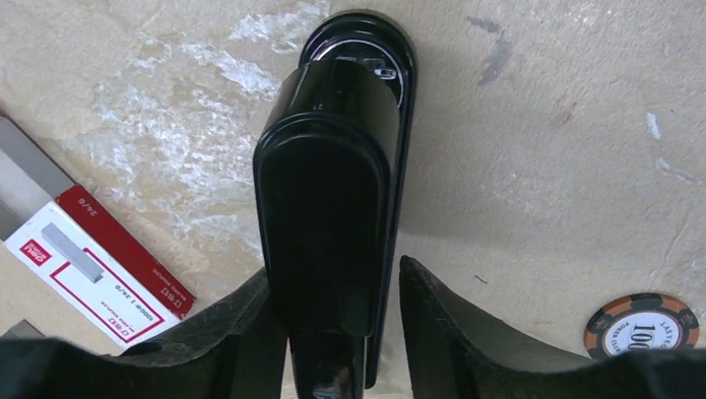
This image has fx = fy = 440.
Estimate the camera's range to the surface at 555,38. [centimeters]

~12.9 centimeters.

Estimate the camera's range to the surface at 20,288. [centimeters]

~20.3 centimeters.

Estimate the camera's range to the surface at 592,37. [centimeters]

~12.8 centimeters.

